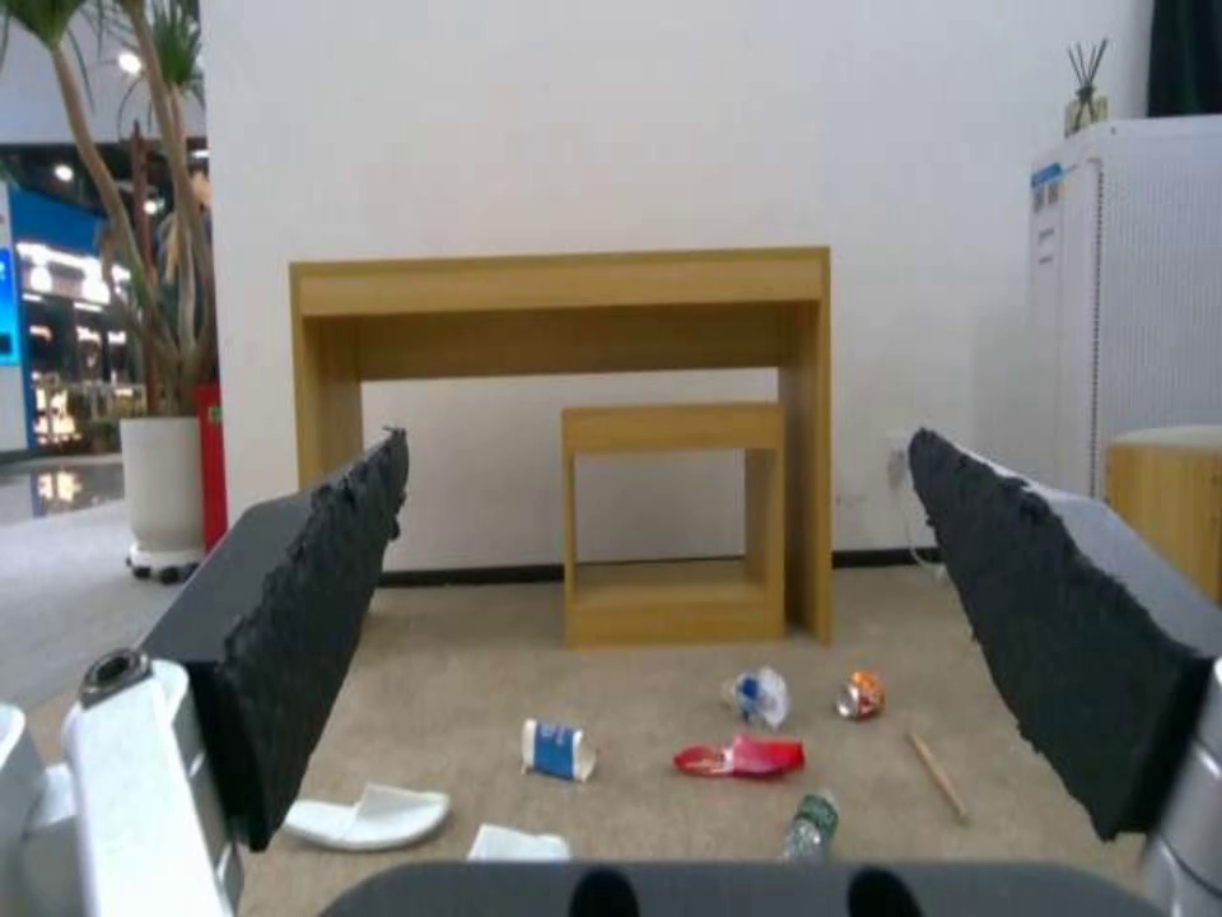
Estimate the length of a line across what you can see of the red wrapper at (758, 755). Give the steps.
Actual span ≈ 22.0 cm
Edge pixels: (676, 754), (803, 757)
Apparent span = √((803 − 676)² + (757 − 754)²) = 127 px
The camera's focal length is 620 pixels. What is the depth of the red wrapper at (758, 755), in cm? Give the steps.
Distance = focal length × actual span ÷ apparent span = 620 × 22.0 ÷ 127 = 107.4 cm
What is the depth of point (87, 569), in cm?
255.2
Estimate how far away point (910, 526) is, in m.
2.255
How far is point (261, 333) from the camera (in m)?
2.133
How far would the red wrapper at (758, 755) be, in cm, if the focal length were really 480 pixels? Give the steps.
Distance = focal length × actual span ÷ apparent span = 480 × 22.0 ÷ 127 = 83.1 cm
